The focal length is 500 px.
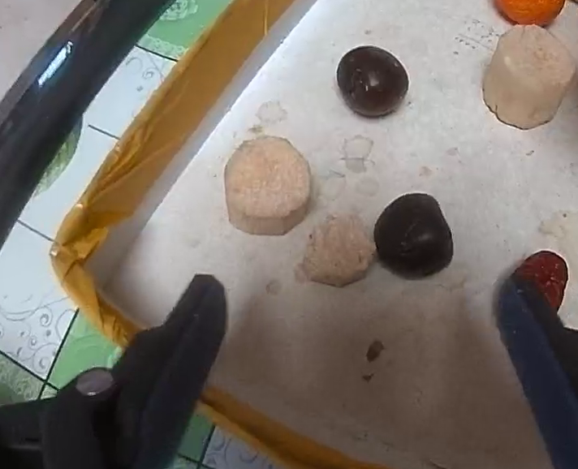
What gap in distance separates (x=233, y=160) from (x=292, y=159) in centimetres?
1.9

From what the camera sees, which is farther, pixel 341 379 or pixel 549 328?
pixel 341 379

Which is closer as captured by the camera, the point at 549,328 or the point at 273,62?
the point at 549,328

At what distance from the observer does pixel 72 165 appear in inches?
7.19

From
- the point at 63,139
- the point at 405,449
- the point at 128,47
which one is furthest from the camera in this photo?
the point at 128,47

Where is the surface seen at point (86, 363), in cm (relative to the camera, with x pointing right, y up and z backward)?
(-6.7, -4.4, -15.2)

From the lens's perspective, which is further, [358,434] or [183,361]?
[358,434]

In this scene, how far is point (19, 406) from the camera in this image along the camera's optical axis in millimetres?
79

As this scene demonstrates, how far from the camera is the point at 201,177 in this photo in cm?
17.6

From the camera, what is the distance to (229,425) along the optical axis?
0.350 ft

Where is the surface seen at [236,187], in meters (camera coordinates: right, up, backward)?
(-0.017, 0.015, -0.157)

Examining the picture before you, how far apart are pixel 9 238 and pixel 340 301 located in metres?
0.125

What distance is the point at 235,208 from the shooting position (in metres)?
0.157

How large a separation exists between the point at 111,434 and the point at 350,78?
0.144m

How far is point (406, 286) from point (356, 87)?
7.4 centimetres

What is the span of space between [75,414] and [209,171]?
0.381 ft

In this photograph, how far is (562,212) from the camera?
0.165m

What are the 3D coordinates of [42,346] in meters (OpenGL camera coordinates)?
(-0.085, -0.041, -0.154)

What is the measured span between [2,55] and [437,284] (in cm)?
152.8

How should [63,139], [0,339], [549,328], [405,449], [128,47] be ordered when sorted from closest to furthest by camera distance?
[549,328]
[405,449]
[0,339]
[63,139]
[128,47]

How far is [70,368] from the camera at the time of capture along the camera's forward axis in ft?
0.495

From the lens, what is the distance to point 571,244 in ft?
0.522

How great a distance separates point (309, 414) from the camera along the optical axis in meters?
0.140
